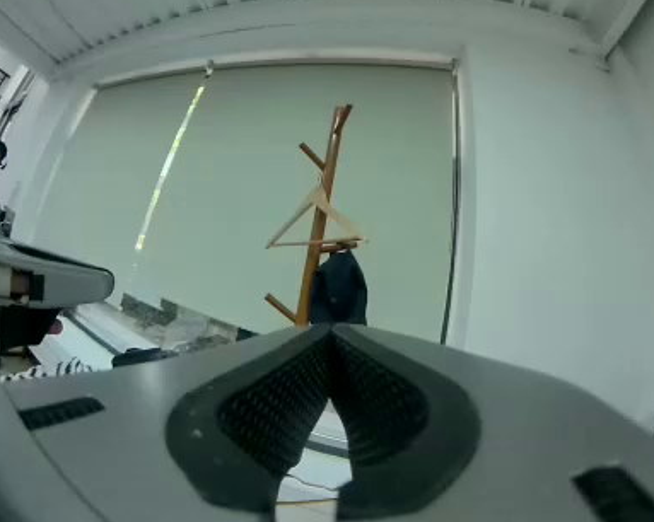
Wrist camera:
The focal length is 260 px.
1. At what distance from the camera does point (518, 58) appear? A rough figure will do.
Along the camera's viewing axis, point (518, 58) is 37 inches out.
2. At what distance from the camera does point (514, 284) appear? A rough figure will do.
Along the camera's viewing axis, point (514, 284) is 35 inches out.
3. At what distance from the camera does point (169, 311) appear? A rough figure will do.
Along the camera's viewing axis, point (169, 311) is 57 inches out.
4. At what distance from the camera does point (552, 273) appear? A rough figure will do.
Along the camera's viewing axis, point (552, 273) is 34 inches out.
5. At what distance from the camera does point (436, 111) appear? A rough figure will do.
Along the camera's viewing axis, point (436, 111) is 48 inches out.
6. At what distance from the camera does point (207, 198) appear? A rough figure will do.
Along the camera's viewing axis, point (207, 198) is 56 inches out.
